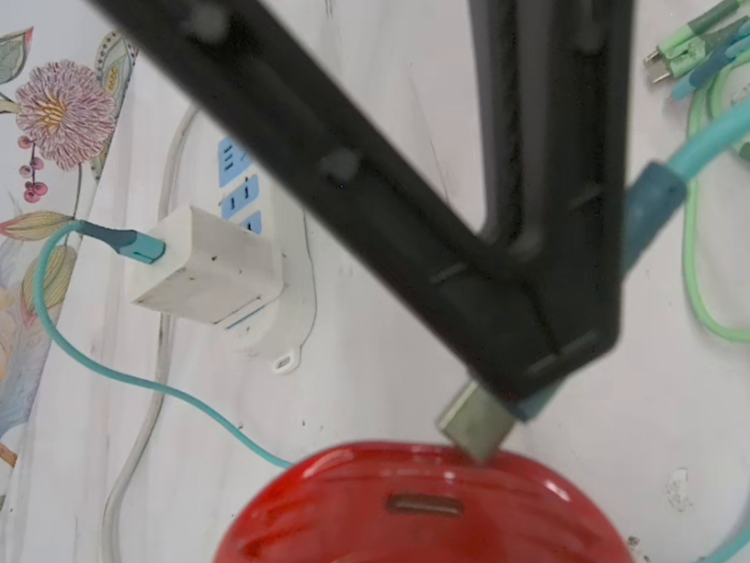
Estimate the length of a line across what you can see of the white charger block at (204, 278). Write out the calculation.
Real size ≈ 5.3 cm
Edges: (189, 319), (226, 222)
Size in the image = √((226 − 189)² + (319 − 222)²) = 104 px
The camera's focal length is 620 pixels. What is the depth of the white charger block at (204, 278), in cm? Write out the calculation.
Depth = focal length × real size ÷ size in the image = 620 × 5.3 ÷ 104 = 31.6 cm
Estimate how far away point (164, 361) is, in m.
0.42
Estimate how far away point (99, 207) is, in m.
0.54
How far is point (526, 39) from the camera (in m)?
0.06
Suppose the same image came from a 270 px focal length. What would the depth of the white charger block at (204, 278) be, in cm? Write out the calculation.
Depth = focal length × real size ÷ size in the image = 270 × 5.3 ÷ 104 = 13.8 cm
